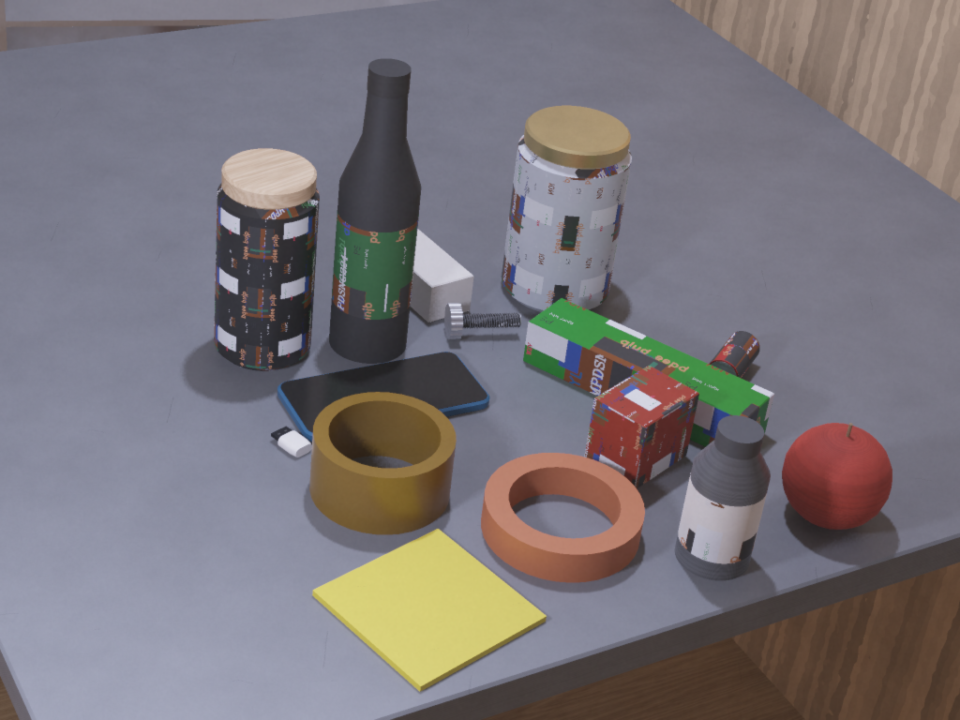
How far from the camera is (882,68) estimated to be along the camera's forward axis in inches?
67.48

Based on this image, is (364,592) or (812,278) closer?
(364,592)

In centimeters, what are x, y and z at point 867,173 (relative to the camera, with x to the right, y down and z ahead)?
(37.2, -17.8, 168.8)

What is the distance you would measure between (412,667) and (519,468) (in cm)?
19.3

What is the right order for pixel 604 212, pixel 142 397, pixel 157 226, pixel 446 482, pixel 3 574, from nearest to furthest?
pixel 3 574, pixel 446 482, pixel 142 397, pixel 604 212, pixel 157 226

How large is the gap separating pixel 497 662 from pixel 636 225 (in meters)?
0.579

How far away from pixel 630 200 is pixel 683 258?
0.341ft

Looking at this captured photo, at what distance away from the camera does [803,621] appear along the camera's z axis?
201.0cm

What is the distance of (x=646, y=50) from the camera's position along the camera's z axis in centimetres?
187.8

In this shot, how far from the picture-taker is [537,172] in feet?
4.444

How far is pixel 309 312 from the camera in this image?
4.288 feet

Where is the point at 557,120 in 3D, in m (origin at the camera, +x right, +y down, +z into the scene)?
(0.061, -0.188, 1.378)

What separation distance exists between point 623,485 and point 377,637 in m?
0.219

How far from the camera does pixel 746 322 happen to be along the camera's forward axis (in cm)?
144.1

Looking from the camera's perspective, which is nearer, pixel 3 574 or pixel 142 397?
pixel 3 574

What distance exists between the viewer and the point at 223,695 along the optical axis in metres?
1.035

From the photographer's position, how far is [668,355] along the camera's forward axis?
1318mm
